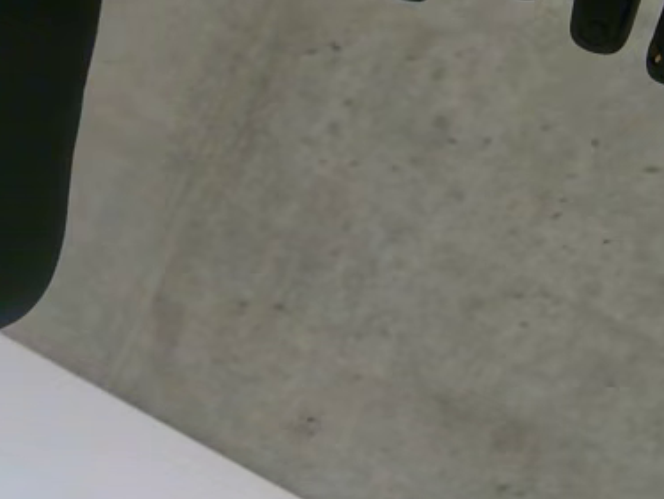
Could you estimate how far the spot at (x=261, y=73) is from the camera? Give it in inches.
27.7 inches

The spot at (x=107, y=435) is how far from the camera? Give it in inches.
27.0 inches

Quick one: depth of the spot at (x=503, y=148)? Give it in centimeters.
65.6 centimeters

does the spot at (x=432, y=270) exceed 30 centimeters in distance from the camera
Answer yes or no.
yes

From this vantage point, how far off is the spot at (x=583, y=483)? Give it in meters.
0.662 meters

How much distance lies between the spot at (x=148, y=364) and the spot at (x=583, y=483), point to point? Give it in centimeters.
45.7 centimeters

